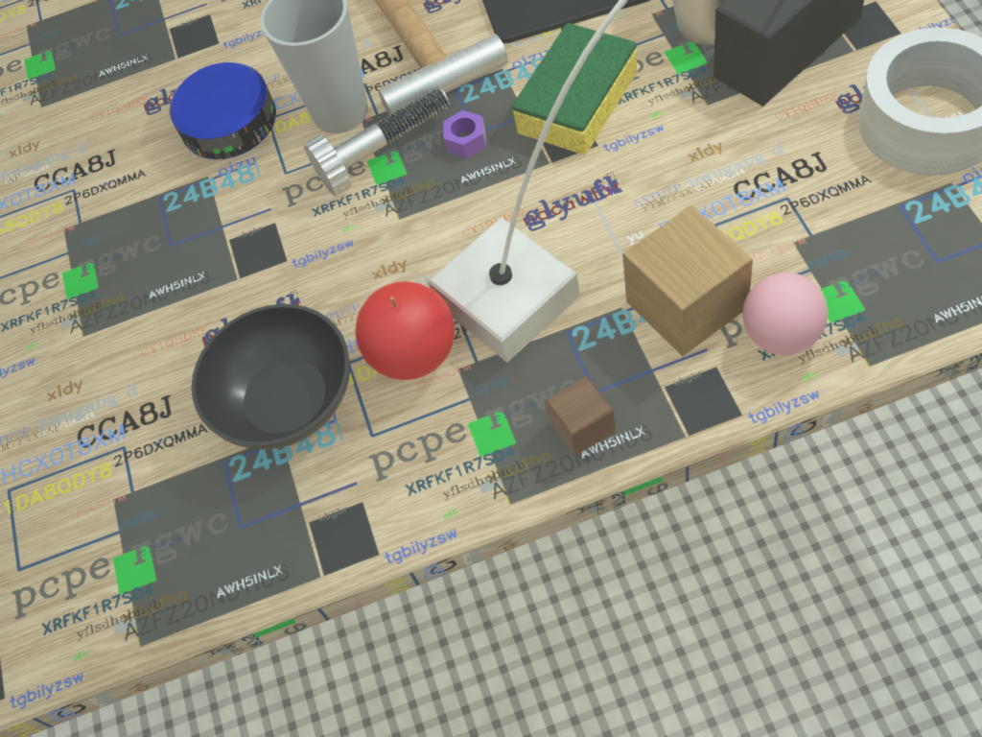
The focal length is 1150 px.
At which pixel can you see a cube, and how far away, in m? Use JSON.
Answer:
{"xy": [580, 416], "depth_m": 0.771}

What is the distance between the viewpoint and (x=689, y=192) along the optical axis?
0.891m

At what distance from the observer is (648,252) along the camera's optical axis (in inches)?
31.23

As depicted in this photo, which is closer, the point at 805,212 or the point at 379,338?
the point at 379,338

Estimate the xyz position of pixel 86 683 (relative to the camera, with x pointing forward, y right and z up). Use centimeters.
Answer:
(76.4, -26.8, -20.9)

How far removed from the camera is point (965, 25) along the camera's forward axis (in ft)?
6.012

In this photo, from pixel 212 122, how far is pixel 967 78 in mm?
601

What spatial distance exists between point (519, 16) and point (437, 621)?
791mm

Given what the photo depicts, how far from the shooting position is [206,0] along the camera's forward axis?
108.3 cm

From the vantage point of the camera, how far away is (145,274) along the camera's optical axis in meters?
0.930

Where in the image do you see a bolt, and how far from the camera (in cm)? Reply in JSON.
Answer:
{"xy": [369, 140], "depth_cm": 92.4}

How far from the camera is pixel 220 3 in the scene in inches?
42.46

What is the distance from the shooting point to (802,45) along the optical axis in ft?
2.966

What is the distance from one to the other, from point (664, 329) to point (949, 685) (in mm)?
777

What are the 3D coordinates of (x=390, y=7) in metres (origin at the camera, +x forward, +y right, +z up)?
(1.008, -0.088, 0.316)

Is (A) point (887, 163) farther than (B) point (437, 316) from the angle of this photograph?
Yes

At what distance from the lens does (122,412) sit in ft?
2.844

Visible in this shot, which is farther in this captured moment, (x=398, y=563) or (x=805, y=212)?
(x=805, y=212)

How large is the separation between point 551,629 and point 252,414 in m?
0.714
